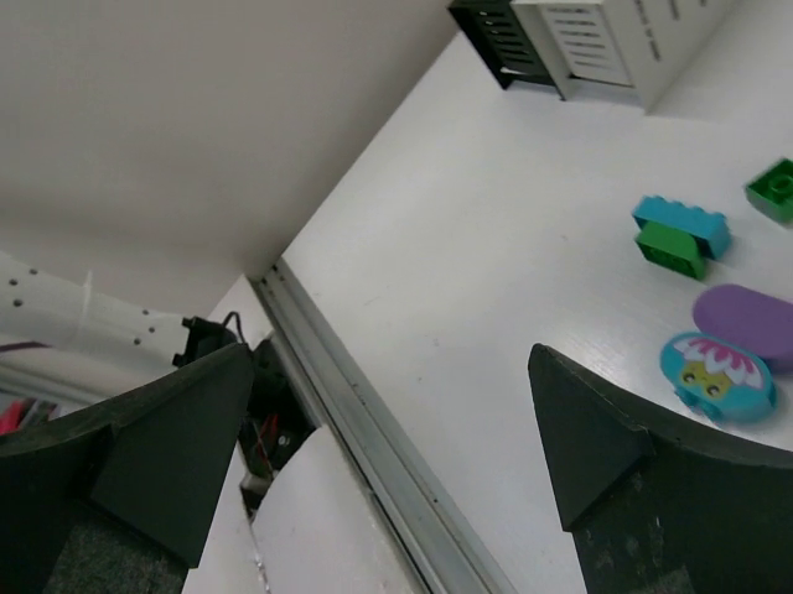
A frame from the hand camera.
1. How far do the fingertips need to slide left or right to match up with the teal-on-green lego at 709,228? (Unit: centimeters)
right 21.7 centimeters
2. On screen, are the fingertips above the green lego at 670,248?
nope
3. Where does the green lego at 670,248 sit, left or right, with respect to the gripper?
right
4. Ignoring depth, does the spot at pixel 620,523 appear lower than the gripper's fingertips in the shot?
yep
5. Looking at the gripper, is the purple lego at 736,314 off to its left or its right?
right
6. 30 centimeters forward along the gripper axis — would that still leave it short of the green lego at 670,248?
nope
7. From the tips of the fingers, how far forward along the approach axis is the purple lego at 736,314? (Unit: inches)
4.1 inches
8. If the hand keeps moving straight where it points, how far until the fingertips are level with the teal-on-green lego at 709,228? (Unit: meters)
0.173 meters
